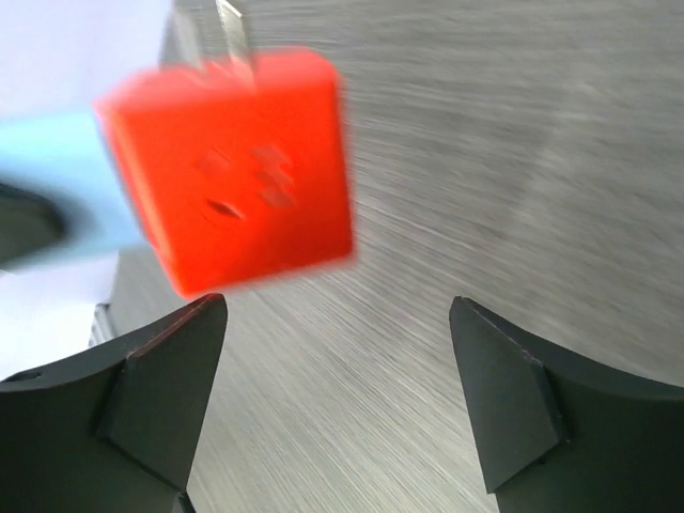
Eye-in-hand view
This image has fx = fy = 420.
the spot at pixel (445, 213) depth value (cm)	21.3
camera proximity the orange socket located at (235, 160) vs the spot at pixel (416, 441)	orange socket located at (235, 160)
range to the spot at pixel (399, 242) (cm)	23.4
